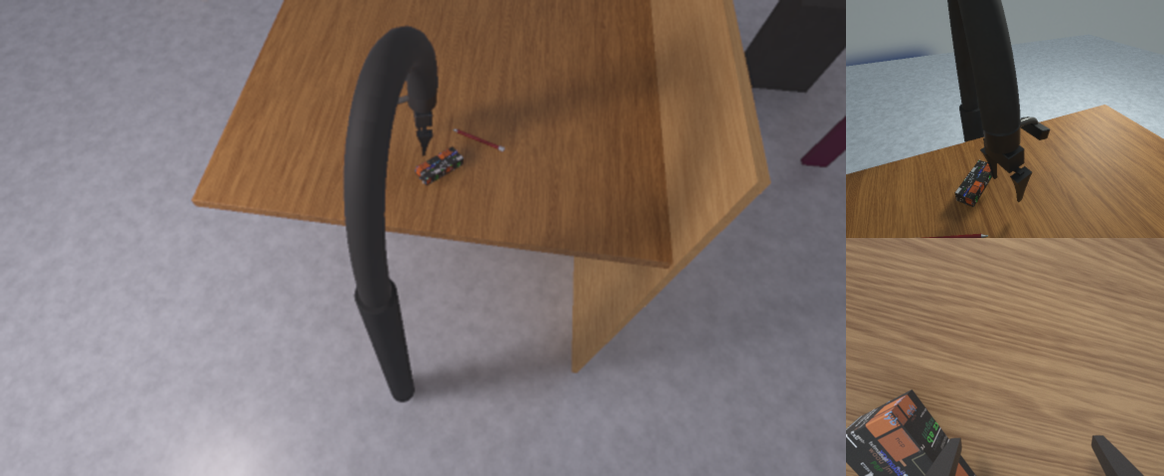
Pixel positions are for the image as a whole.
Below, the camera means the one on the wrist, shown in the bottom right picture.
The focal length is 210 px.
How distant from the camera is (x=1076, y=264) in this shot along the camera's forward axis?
118 mm

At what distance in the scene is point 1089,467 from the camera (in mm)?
161

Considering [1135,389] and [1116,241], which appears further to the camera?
[1135,389]

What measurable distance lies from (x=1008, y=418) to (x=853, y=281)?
127 mm

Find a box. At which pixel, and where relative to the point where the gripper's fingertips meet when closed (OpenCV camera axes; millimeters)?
[897,440], offset (-73, -2, -4)

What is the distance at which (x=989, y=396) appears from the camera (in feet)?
0.469

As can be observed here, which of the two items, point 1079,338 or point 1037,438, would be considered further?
point 1037,438

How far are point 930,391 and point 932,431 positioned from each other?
0.026 meters

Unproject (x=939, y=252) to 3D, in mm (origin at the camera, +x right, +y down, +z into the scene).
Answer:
(-36, -58, 116)

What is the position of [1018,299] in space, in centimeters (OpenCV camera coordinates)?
(0.8, -3.4, 12.4)

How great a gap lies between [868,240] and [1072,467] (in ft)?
0.654

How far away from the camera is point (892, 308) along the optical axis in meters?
0.125

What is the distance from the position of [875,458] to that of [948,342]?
0.079 meters

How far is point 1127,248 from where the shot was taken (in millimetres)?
116

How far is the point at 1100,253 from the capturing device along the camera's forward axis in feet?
0.383

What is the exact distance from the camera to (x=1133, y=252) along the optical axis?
11.7 cm

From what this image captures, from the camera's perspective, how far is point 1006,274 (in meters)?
0.120

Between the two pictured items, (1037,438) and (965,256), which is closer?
(965,256)
